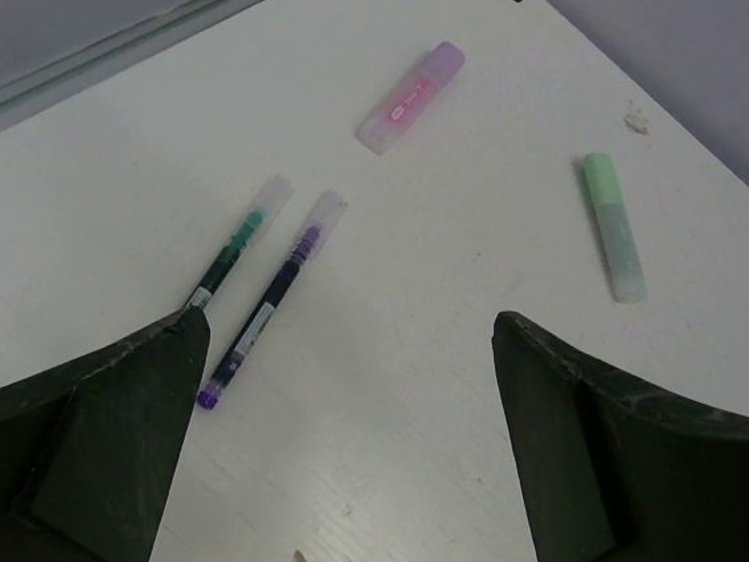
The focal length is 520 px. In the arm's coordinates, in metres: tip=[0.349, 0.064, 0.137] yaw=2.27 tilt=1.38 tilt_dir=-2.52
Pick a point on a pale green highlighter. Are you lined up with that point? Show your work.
Pale green highlighter: at (599, 171)
Spot straight below the gripper: (257, 408)
Offset right in the picture ≈ 0.231 m
Offset up in the picture ≈ 0.190 m
Picture right, in the arm's axes = (cos(yaw), sin(yaw)) = (cos(2.27), sin(2.27)) = (-0.644, 0.765)
Picture up, in the arm's axes = (-sin(yaw), cos(yaw)) = (-0.765, -0.644)
Move = offset right × picture right + offset up × picture up = 0.231 × (-0.644, 0.765) + 0.190 × (-0.765, -0.644) = (-0.294, 0.054) m
Goal = tip + move = (0.349, 0.064) + (-0.294, 0.054) = (0.055, 0.118) m
Distance to move = √((-0.294)² + 0.054²) = 0.299 m
Lined up (within 0.02 m)? 0.299 ≥ 0.02, so no
